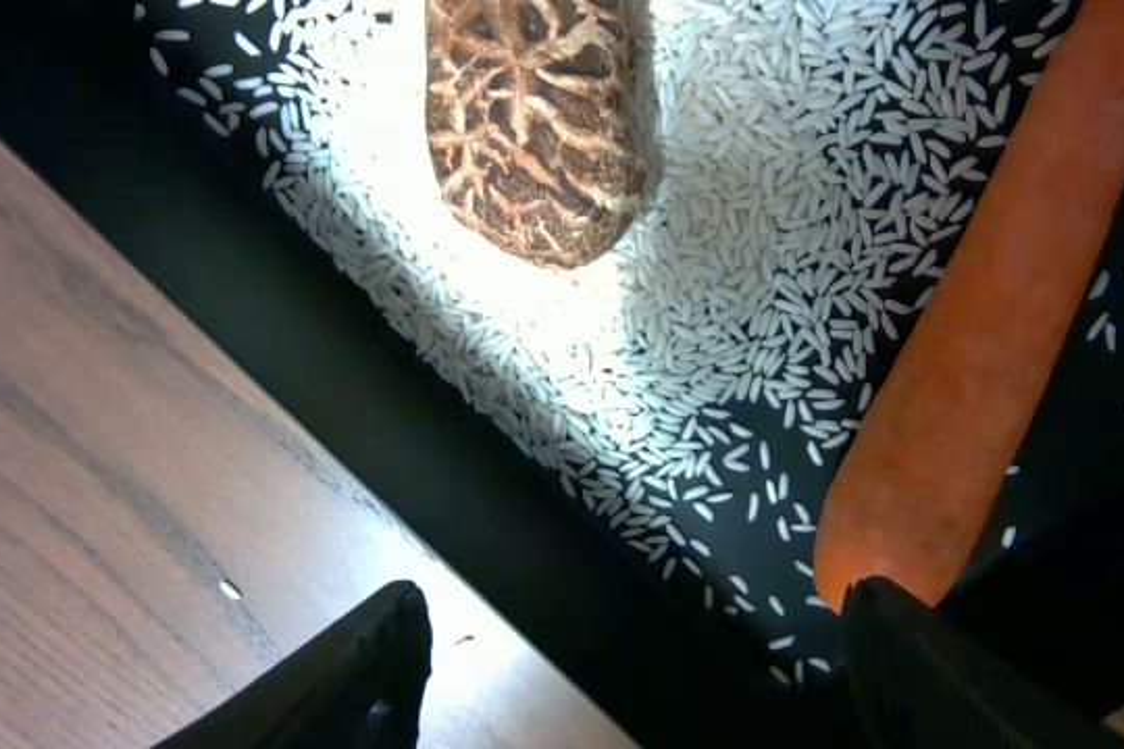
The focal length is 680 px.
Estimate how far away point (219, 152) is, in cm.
15.0
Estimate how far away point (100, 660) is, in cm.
19.3
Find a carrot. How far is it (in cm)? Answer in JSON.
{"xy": [921, 471], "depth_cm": 13.2}
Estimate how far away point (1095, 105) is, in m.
0.123
